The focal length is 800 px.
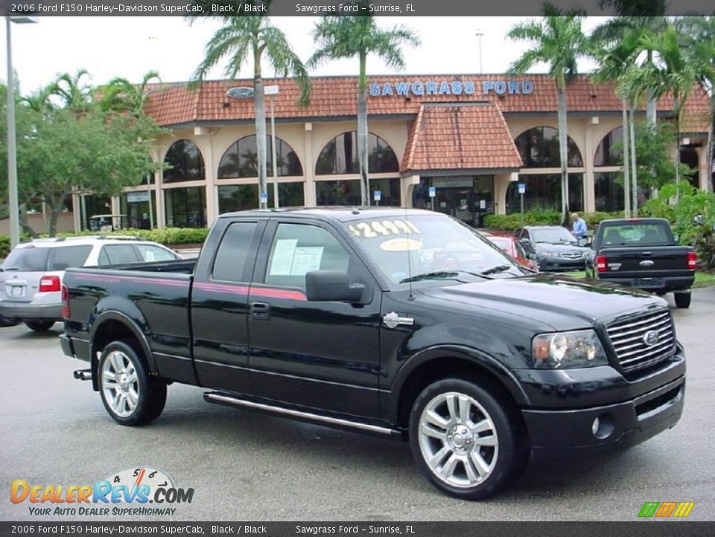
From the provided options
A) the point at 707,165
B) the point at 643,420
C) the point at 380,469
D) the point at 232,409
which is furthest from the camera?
the point at 707,165

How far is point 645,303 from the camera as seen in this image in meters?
5.39

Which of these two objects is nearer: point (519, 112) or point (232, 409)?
point (232, 409)

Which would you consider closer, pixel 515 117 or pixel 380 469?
pixel 380 469

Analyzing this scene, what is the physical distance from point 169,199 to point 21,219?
1162cm

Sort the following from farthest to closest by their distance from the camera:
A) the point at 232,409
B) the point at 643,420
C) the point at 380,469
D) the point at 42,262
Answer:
the point at 42,262
the point at 232,409
the point at 380,469
the point at 643,420

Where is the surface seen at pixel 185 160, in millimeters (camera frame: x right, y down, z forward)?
(-9183, -5732, 42406)

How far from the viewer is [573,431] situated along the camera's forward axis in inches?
184

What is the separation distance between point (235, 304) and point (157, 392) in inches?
61.9

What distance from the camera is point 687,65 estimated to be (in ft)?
87.6

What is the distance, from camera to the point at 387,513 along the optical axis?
193 inches

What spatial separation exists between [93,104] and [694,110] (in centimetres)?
3127

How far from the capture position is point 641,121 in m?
41.5

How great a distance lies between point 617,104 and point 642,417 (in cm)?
3986

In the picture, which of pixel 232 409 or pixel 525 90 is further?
pixel 525 90

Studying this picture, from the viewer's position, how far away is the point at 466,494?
500 cm

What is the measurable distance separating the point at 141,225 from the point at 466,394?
42.0 meters

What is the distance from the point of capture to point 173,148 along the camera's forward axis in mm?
42750

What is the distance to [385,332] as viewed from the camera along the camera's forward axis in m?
5.36

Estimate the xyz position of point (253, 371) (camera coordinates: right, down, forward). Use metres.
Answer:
(-0.80, 0.80, 6.14)

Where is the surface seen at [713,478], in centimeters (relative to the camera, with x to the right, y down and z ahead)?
(237, 140, 530)

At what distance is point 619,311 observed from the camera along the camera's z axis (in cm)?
508

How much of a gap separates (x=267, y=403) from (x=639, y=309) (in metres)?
2.82
